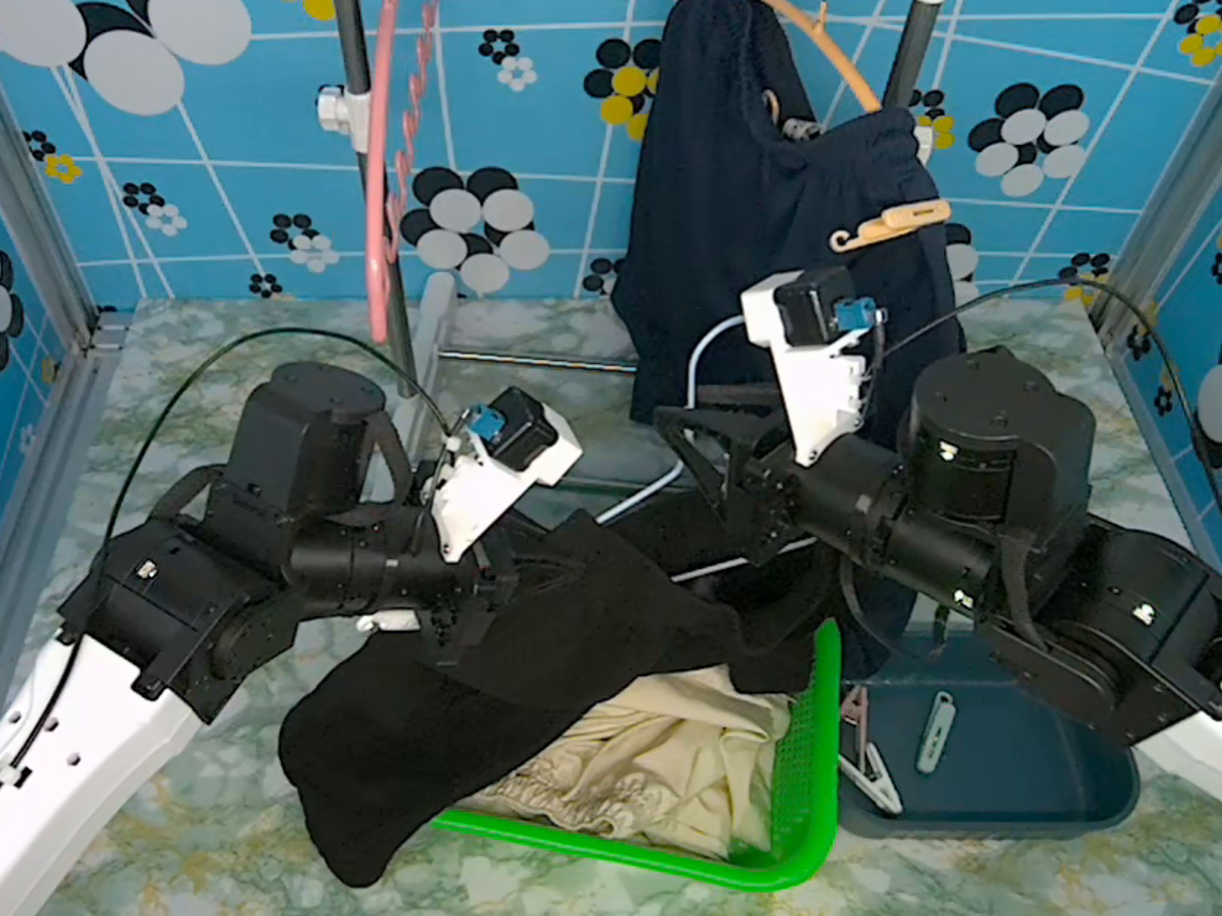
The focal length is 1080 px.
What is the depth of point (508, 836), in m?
0.77
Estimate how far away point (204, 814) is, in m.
0.88
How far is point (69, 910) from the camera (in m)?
0.83
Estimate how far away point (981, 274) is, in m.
1.22
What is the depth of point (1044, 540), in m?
0.45
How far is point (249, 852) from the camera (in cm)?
86.1
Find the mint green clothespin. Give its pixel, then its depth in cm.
(938, 733), 89.0 cm
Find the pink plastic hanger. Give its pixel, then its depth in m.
(378, 264), 0.709 m
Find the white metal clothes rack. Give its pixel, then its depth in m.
(417, 302), 1.191 m
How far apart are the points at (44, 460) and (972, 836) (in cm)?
96.9
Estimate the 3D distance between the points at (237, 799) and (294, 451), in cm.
51.6
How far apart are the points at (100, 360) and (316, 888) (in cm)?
65.9
